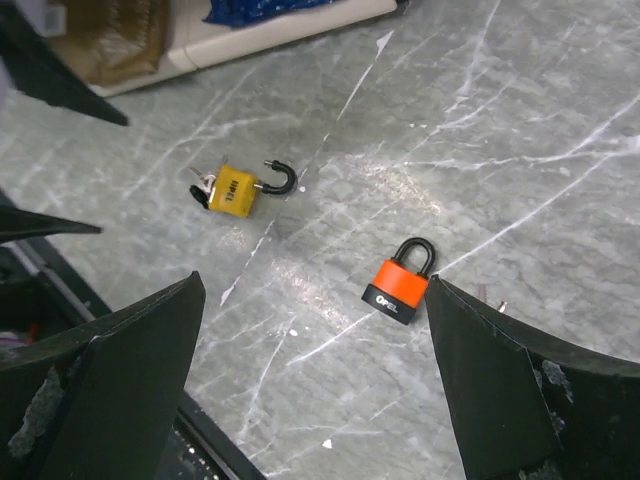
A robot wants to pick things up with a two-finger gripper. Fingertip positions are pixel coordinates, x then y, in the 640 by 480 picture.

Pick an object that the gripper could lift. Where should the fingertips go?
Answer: [[375, 257], [439, 295]]

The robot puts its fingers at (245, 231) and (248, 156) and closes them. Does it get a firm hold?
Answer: Yes

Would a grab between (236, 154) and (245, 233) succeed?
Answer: Yes

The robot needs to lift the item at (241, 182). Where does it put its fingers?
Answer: [[244, 161], [250, 222]]

